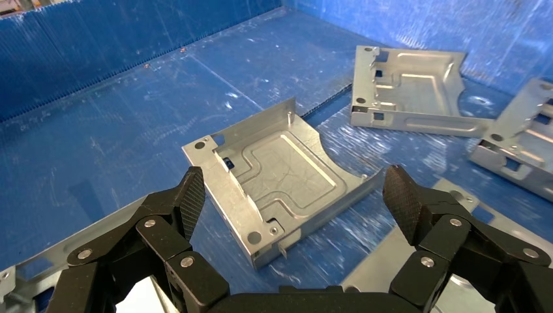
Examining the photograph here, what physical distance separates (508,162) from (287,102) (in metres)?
0.18

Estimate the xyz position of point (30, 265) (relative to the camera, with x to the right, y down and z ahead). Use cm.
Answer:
(-17.1, 7.4, 19.6)

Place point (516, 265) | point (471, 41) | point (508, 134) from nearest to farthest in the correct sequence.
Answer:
point (516, 265) → point (508, 134) → point (471, 41)

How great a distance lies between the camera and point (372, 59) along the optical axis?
0.995 feet

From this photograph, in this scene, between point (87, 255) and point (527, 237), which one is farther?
point (527, 237)

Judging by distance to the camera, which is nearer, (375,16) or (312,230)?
(312,230)

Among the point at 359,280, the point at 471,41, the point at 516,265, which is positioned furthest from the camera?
the point at 471,41

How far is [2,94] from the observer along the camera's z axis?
29.6 cm

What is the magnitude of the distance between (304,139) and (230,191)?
0.09m

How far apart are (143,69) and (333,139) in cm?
26.1

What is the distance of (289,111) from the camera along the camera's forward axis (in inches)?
10.46

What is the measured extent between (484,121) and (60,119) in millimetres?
410

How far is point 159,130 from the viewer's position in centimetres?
28.0

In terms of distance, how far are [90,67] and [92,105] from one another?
0.06 meters

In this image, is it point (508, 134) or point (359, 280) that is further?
point (508, 134)

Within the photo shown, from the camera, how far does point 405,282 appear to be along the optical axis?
0.244 ft

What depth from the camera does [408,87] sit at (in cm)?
30.5

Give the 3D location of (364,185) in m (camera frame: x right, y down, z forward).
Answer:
(0.062, 0.018, 0.199)

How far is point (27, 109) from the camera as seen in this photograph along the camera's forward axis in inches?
12.44

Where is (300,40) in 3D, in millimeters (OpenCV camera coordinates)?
(32, -165, 390)

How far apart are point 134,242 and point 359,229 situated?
0.14 m

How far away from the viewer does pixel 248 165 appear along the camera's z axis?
0.24 m

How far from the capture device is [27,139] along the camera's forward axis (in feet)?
0.93
